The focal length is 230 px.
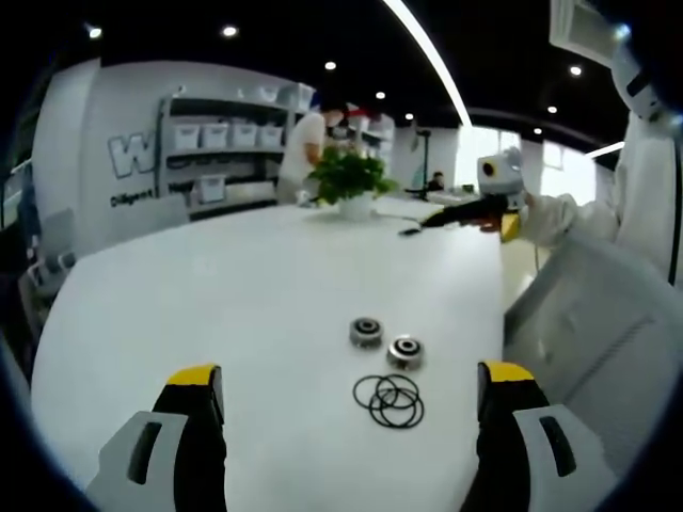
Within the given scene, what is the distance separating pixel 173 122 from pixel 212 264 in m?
2.422

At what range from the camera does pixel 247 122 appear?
2.188 m

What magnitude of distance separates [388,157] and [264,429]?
4.968m

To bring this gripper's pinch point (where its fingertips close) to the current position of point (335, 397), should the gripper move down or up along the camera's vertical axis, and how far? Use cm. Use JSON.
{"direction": "down", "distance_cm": 7.1}

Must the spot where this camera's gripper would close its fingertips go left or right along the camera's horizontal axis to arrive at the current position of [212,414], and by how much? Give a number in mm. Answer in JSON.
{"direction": "left", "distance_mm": 55}

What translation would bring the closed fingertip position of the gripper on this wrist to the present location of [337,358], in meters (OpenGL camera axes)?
(-0.013, -0.051, -0.123)

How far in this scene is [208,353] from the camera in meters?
0.221

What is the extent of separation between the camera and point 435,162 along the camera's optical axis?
4386 mm

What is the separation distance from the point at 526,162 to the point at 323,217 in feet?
16.477

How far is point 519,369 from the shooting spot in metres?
0.076

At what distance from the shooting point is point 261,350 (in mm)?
240

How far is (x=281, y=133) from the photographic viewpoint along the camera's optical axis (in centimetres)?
214.4

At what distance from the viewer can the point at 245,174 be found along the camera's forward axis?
2531 millimetres

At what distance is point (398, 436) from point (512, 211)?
0.294m

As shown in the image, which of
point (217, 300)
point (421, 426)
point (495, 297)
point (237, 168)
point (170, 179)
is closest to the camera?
point (421, 426)

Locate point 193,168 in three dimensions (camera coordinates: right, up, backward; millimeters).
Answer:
(-1705, 1045, -1980)

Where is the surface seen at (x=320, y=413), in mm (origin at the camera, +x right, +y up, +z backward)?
(-23, -136, -171)

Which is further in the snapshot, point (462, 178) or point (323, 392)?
point (462, 178)

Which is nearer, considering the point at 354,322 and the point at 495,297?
the point at 354,322

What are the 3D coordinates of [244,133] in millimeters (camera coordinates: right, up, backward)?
(-997, 1258, -1837)

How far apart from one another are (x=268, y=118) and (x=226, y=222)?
7.230ft

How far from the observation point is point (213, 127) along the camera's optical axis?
61.97 inches

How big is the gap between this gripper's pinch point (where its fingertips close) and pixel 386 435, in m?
0.100

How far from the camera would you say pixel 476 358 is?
0.229m

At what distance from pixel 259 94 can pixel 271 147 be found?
0.652 meters

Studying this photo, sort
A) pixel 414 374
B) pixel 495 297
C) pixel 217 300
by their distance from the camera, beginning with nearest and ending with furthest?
1. pixel 414 374
2. pixel 217 300
3. pixel 495 297

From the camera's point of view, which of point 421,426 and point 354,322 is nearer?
point 421,426
